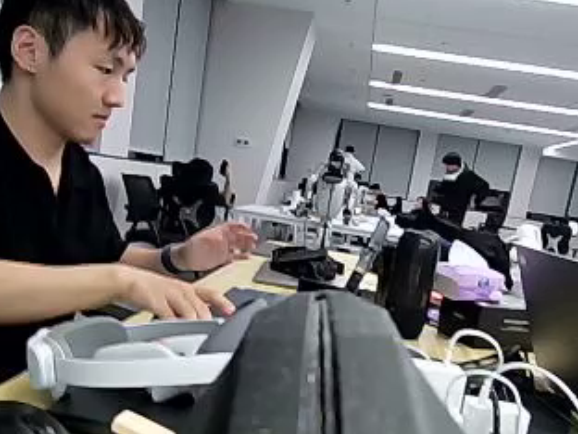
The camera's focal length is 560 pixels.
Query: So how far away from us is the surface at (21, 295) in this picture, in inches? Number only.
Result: 28.2
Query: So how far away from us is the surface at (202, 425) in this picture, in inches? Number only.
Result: 2.5
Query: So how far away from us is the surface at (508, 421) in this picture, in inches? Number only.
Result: 20.2
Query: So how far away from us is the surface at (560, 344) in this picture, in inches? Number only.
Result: 32.4
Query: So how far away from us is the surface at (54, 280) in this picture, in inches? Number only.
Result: 28.5
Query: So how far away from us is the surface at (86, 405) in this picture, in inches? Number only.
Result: 21.5
